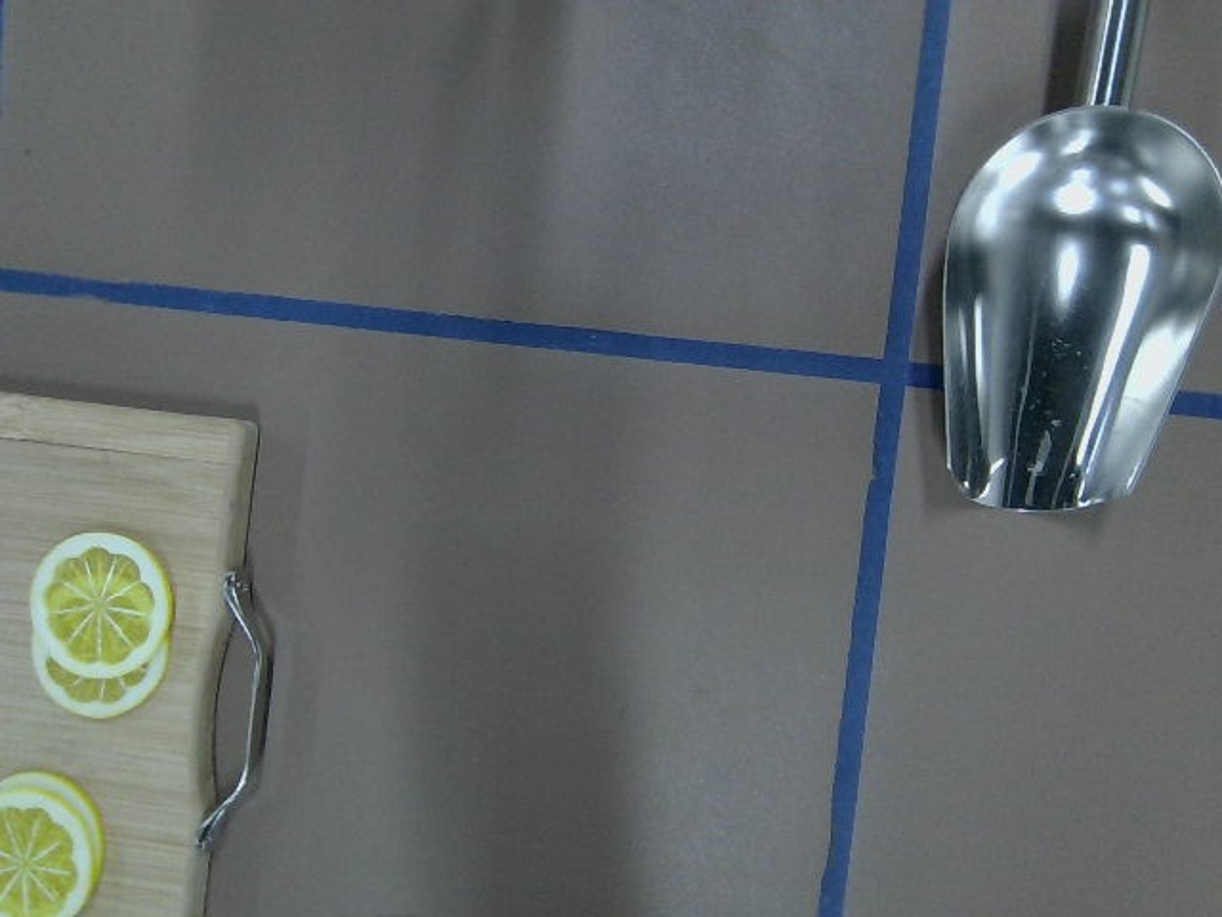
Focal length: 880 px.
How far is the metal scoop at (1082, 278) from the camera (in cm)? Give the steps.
True size ≈ 15.7 cm
Opposite edges: (1082, 77), (1082, 507)
Size in pixels = 507 - 77 = 430 px
Depth = focal length × true size / size in pixels = 880 × 15.7 / 430 = 32.1 cm
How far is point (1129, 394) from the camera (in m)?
0.323
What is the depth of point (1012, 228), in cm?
32.0
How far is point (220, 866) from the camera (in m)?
0.375
